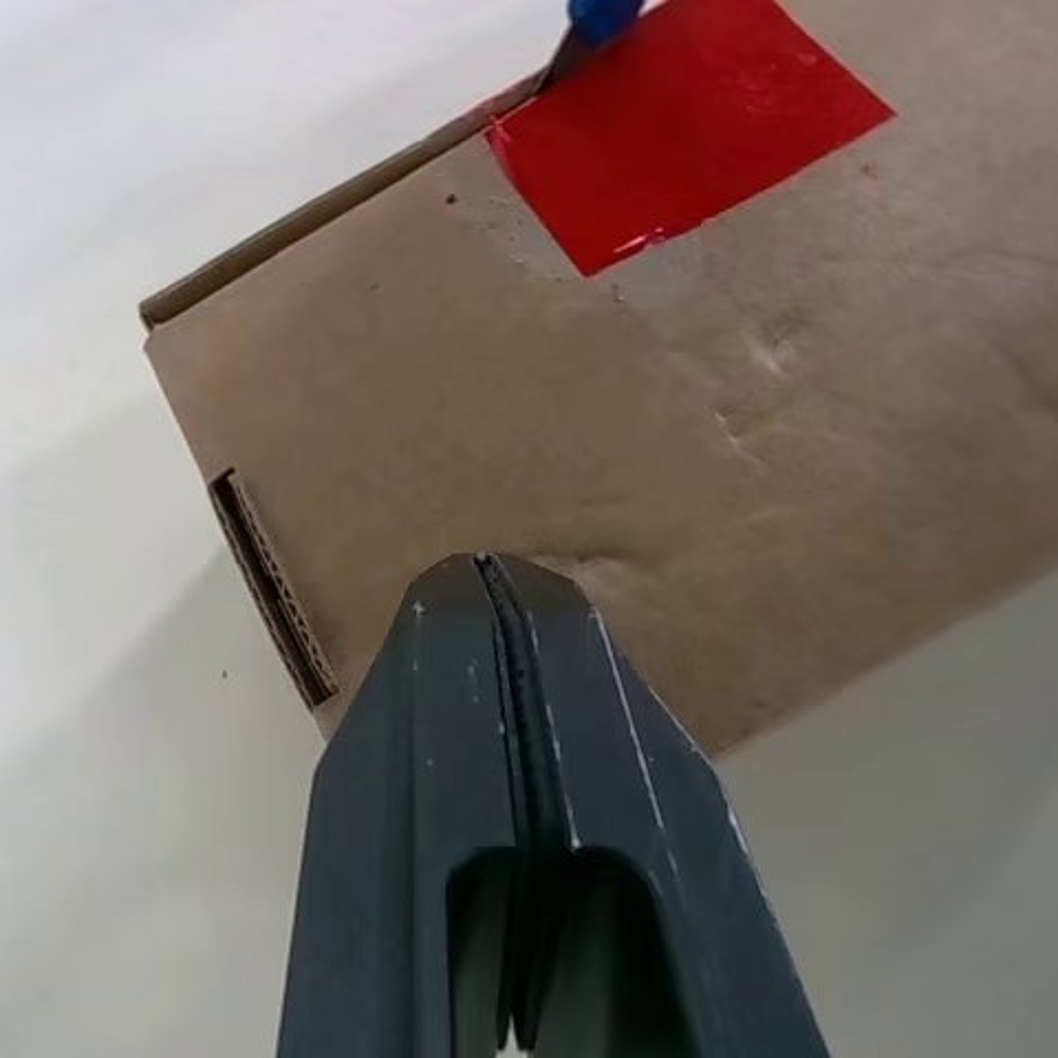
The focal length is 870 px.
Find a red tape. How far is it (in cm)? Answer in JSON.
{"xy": [686, 115], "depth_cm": 12.2}
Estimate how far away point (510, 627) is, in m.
0.076
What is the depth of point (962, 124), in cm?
11.1
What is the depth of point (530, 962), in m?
0.062
